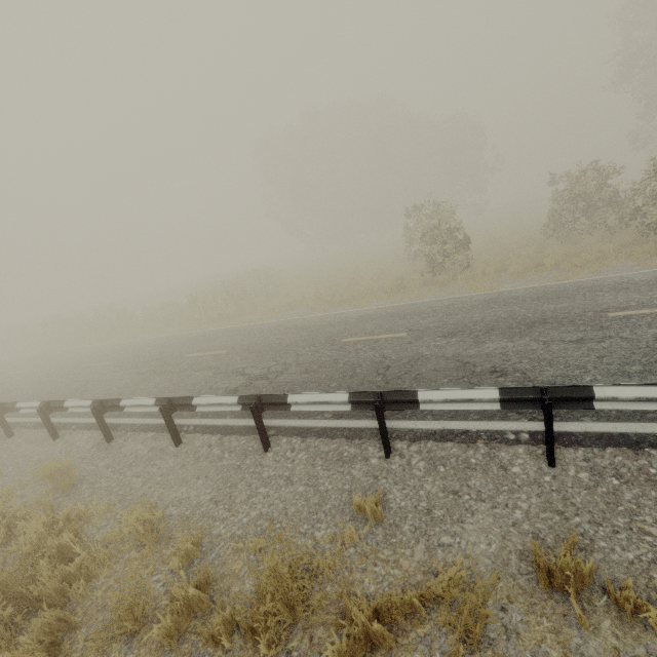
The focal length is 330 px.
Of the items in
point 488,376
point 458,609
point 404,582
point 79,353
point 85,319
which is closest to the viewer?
point 458,609

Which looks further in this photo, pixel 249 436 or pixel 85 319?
pixel 85 319

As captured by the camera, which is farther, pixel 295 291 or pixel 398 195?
pixel 398 195

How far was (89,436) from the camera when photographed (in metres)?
7.51

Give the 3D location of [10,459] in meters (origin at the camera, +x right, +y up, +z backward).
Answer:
(-7.20, -2.96, -7.44)

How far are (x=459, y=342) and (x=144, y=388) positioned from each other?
8.40 meters

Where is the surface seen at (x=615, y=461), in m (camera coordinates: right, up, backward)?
(3.23, -1.50, -3.70)

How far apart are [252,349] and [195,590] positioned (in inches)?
293

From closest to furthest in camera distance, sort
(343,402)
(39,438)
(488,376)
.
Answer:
(343,402) < (488,376) < (39,438)

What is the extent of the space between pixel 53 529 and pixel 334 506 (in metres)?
4.04

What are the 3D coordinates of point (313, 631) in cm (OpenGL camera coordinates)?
(-13, -260, -282)

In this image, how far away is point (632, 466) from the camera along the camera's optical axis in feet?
11.8

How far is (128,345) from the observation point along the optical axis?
628 inches

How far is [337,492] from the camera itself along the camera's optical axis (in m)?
4.25

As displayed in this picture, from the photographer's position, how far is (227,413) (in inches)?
265

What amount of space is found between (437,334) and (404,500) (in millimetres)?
4718

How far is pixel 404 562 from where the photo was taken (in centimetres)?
320

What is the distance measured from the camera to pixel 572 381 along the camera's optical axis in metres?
4.96

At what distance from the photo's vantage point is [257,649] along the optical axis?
2.80 metres

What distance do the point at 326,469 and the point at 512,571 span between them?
2.44 m

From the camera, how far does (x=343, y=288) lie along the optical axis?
1775 centimetres

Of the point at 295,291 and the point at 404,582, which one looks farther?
the point at 295,291
